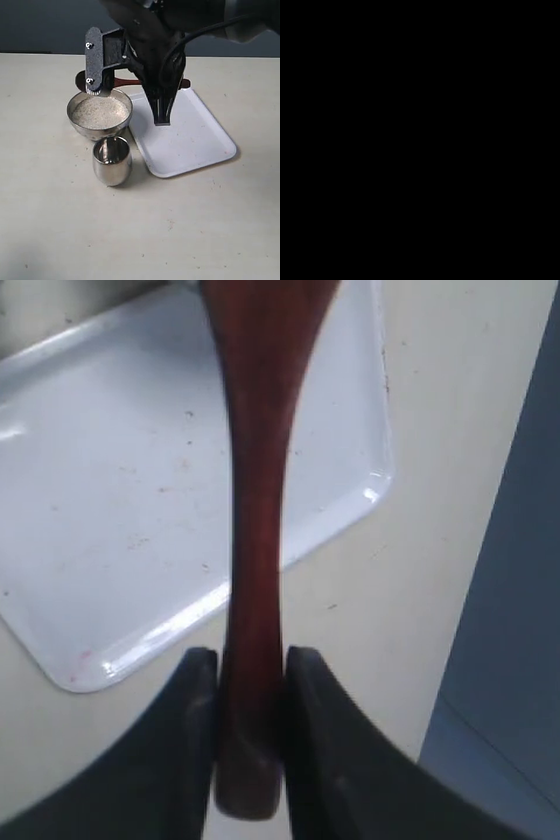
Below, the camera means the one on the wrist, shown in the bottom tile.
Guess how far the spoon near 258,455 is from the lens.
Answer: approx. 9.3 centimetres
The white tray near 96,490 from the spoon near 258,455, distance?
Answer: approx. 21.2 centimetres
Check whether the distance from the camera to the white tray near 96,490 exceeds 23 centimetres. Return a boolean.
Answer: true
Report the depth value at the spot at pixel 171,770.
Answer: approx. 7.3 centimetres
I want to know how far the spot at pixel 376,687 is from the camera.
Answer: approx. 55.1 centimetres
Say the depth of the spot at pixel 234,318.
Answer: approx. 8.3 centimetres
